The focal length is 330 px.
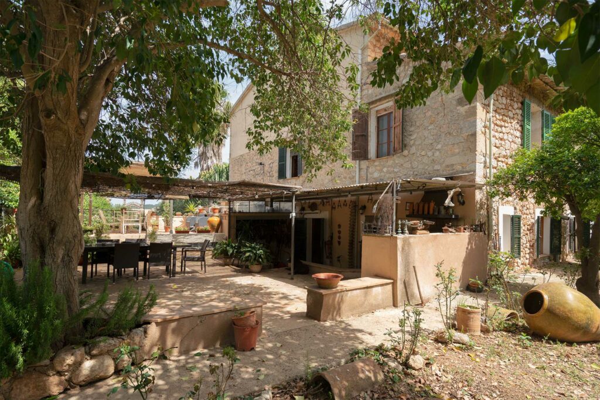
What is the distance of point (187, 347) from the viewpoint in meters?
3.94

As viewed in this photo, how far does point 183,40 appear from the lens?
12.4ft

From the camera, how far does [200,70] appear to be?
3.75 metres

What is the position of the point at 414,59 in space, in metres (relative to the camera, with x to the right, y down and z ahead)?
(1.52, -1.86, 4.38)

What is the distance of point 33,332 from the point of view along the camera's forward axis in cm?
274

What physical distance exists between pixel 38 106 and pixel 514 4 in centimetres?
445

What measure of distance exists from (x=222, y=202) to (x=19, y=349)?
18.6 meters

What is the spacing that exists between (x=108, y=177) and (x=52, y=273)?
3367 mm

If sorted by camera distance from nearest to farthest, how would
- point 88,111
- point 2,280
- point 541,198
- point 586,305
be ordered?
1. point 2,280
2. point 88,111
3. point 586,305
4. point 541,198

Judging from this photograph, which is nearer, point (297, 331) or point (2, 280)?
point (2, 280)

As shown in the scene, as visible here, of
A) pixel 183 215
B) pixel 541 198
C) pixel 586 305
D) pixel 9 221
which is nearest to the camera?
pixel 586 305

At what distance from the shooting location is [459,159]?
757 cm

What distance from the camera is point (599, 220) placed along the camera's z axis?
6.02m

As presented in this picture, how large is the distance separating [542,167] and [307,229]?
718 centimetres

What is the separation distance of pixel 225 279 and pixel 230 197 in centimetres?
339

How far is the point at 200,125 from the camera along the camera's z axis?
5301 millimetres

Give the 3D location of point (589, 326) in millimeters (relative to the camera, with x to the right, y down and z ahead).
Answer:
(3794, 1660, 4340)

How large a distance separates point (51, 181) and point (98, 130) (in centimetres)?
255

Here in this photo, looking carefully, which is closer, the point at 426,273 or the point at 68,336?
the point at 68,336

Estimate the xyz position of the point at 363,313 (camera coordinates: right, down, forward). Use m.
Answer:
(1.07, 1.92, 5.58)

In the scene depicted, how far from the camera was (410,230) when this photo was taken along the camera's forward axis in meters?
6.88

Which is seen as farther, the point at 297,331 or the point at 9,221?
the point at 9,221

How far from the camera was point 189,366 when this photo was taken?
3543 millimetres
